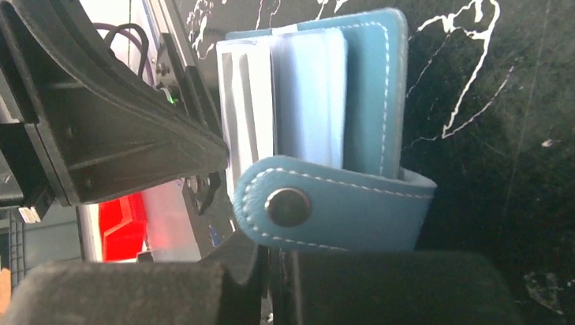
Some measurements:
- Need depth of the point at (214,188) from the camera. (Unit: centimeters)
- That's 29.6 centimeters.
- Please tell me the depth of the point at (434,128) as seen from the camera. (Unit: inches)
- Looks like 4.2 inches.
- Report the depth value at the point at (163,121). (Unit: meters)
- 0.168 meters from the camera.
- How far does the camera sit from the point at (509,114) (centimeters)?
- It's 8.7 centimeters away.
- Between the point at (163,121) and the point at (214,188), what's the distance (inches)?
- My estimate is 5.3 inches.
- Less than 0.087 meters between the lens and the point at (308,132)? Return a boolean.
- false
